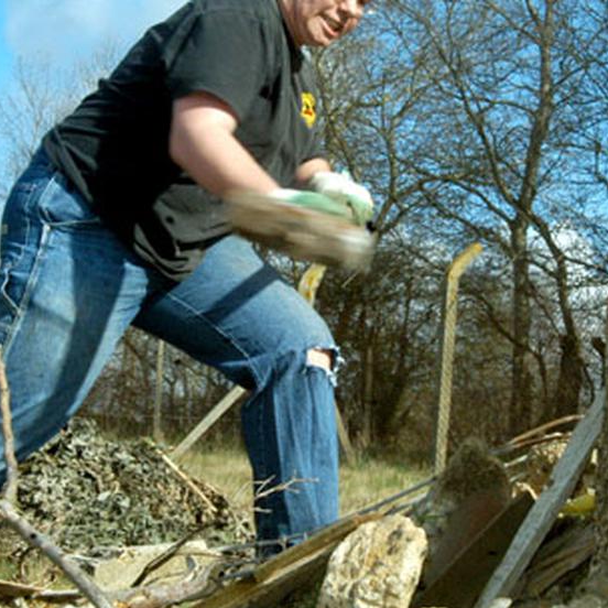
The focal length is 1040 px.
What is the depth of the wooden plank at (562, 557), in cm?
203.3
